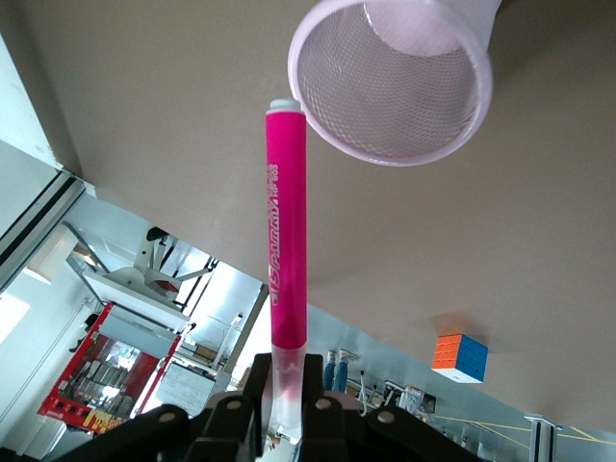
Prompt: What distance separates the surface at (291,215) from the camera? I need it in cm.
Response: The surface at (291,215) appears at a camera distance of 13.6 cm.

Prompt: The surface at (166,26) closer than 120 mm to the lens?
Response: No

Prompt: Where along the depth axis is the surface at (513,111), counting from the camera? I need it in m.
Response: The surface at (513,111) is at a depth of 0.246 m.

